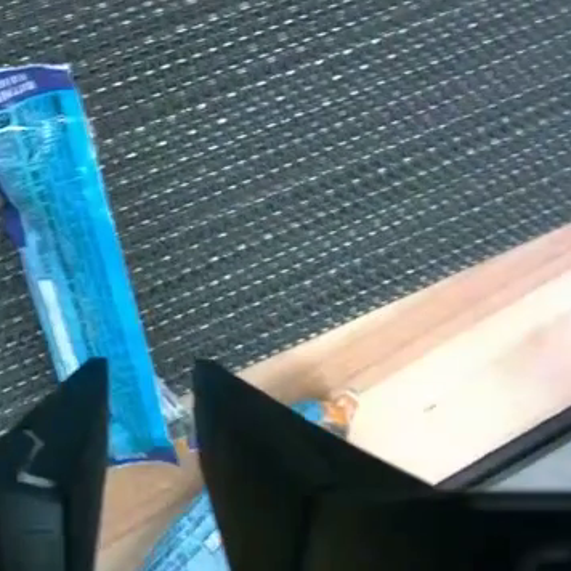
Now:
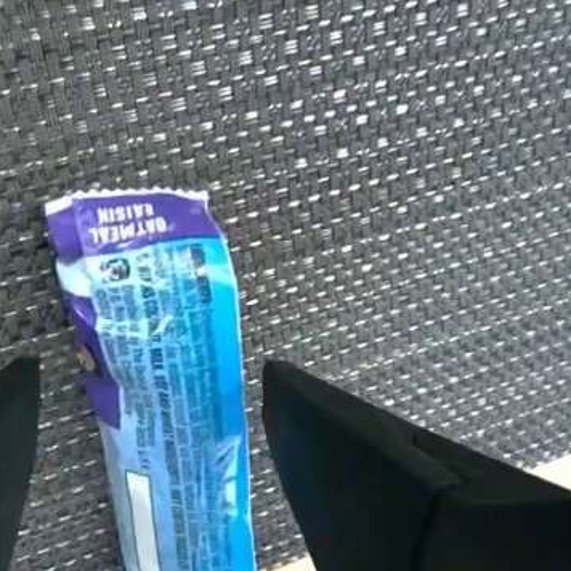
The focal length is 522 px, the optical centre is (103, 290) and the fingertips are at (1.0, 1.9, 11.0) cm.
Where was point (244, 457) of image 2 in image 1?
[115, 250]
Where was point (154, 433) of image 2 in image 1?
[47, 240]
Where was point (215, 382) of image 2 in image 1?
[81, 191]
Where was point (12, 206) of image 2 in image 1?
out of view
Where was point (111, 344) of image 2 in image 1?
[5, 175]
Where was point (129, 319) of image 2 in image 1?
[15, 155]
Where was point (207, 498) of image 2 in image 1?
[94, 285]
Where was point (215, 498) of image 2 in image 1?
[100, 284]
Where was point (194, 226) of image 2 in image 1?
[54, 83]
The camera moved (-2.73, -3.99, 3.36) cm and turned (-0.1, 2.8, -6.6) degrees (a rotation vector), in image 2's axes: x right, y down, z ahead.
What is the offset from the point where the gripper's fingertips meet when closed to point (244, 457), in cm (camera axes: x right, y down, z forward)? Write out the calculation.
Match in image 1: (115, 250)
Lens distortion: small
Without the rotation = (115, 250) rotated by (0.1, -2.8, 6.6) degrees = (94, 249)
Disparity in y = 249 - 457 = -208 px
Pixels from centre = 249 - 290 = -41 px
Depth = (focal length · move down - pixels from centre · move ahead) / disparity = (522 · (-3.99) - (-41) · 3.36) / (-208) = (-2082.78 - (-137.76)) / (-208) = -1945.02 / (-208) = 9.4 cm
Right of the camera = (x - centre x) · depth / focal length = (244 - 103) · 9.4 / 522 = 2.5 cm
Down from the camera = (y - centre y) · depth / focal length = (457 - 290) · 9.4 / 522 = 3.0 cm
Offset = (right, down, depth) - fingertips = (2.5, 3.0, 9.4) - (1.0, 1.9, 11.0) = (1.5, 1.1, -1.6) cm
Would closing now pinch that exact spot? yes
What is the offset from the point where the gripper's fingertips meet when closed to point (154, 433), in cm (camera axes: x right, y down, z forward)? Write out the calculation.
Match in image 1: (47, 240)
Lens distortion: small
Without the rotation = (47, 240) rotated by (0.1, -2.8, 6.6) degrees = (27, 231)
Disparity in y = 231 - 433 = -202 px
Pixels from centre = 231 - 290 = -59 px
Depth = (focal length · move down - pixels from centre · move ahead) / disparity = (522 · (-3.99) - (-59) · 3.36) / (-202) = (-2082.78 - (-198.24)) / (-202) = -1884.54 / (-202) = 9.3 cm
Right of the camera = (x - centre x) · depth / focal length = (154 - 103) · 9.3 / 522 = 0.9 cm
Down from the camera = (y - centre y) · depth / focal length = (433 - 290) · 9.3 / 522 = 2.5 cm
Offset = (right, down, depth) - fingertips = (0.9, 2.5, 9.3) - (1.0, 1.9, 11.0) = (-0.1, 0.6, -1.7) cm
Would closing now pinch that exact spot? yes
